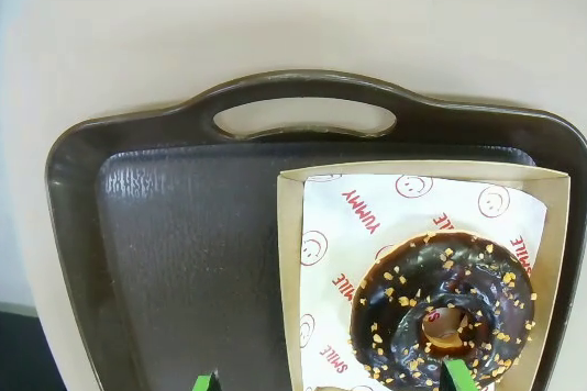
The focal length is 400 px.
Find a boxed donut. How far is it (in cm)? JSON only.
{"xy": [372, 328], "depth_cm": 18.6}
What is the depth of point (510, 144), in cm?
18.5
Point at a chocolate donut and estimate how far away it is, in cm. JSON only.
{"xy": [456, 277], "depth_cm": 17.4}
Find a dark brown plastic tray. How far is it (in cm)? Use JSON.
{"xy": [164, 200], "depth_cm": 20.5}
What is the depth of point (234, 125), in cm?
18.8
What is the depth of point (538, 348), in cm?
19.4
